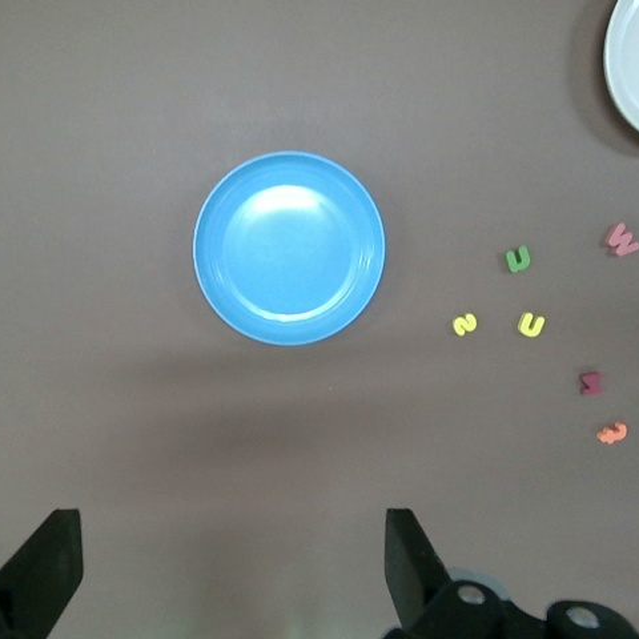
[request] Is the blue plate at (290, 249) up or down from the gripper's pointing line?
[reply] It's up in the gripper's frame.
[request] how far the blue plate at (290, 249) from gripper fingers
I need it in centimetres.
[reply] The blue plate at (290, 249) is 41.1 centimetres away.
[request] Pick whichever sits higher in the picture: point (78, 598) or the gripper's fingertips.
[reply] The gripper's fingertips are higher in the picture.
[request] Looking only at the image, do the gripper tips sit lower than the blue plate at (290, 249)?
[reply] Yes.
